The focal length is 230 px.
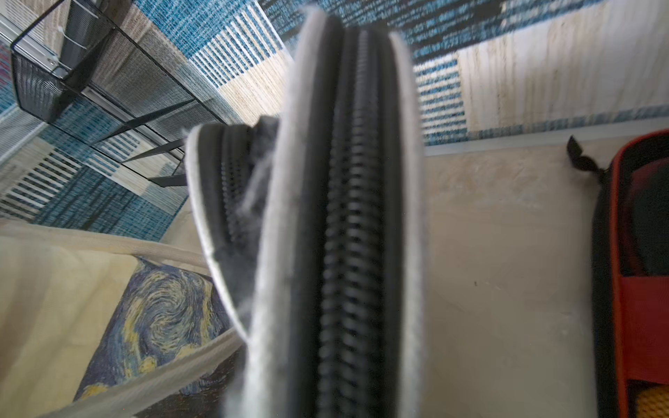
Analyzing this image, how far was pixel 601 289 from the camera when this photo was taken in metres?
0.17

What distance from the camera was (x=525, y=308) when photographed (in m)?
0.20

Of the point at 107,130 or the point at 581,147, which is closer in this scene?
the point at 581,147

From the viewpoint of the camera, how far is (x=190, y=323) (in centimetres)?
24.2

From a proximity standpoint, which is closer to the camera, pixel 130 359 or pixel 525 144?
pixel 130 359

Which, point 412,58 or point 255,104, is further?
point 255,104

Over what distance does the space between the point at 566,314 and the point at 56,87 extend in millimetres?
912

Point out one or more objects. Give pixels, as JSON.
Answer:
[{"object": "black-red case", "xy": [637, 271]}]

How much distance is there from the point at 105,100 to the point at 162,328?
714 millimetres

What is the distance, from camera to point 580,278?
0.634 ft

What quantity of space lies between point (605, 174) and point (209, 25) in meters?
0.50

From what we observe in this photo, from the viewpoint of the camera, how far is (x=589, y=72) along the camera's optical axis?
0.775 ft

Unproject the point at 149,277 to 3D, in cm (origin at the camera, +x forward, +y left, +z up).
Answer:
(21.7, 16.7, -6.1)

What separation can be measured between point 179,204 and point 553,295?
95.5 cm

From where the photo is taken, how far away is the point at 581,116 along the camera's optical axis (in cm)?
26.8

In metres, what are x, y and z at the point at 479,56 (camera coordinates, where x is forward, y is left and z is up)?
(0.263, -0.167, 0.157)

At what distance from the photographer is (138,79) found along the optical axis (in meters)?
0.52

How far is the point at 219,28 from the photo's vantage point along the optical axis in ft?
1.17
